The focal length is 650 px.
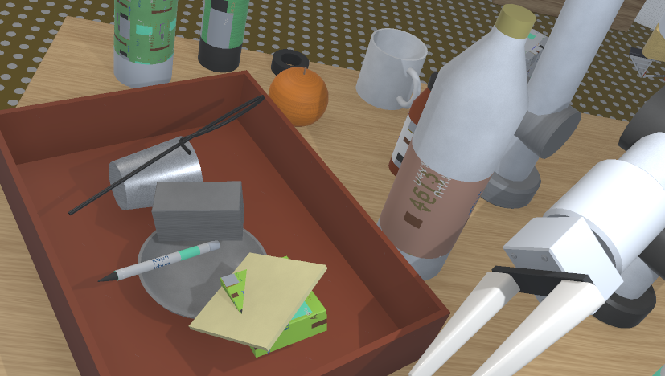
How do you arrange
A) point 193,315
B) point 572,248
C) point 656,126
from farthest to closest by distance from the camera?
point 193,315, point 656,126, point 572,248

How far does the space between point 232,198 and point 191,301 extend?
10.8cm

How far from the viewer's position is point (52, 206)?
678 mm

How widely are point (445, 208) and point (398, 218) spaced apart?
56mm

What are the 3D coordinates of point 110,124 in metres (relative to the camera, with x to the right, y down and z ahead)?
(-0.254, -0.073, 0.743)

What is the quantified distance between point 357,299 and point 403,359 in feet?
0.289

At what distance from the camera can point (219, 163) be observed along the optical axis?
78.5 cm

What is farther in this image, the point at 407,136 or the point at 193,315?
the point at 407,136

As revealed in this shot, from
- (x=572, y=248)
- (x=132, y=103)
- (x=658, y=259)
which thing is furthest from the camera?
(x=132, y=103)

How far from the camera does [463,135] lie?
1.927 feet

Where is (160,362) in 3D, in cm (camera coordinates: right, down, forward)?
(-15.3, 15.6, 58.0)

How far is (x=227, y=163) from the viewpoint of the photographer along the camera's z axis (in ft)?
2.588

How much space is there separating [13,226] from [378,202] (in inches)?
16.05

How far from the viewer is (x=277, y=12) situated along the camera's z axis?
8.419 feet

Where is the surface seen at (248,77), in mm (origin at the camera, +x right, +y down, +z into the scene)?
(-103, -137, 803)

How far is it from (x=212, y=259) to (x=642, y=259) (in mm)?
455

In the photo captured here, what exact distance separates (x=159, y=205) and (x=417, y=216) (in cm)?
25.5

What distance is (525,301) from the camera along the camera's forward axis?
74.2cm

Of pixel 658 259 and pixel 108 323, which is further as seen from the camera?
pixel 658 259

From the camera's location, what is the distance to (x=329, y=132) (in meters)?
0.884

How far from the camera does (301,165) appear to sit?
0.749 m

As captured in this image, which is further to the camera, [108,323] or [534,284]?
[108,323]

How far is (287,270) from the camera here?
0.591 meters
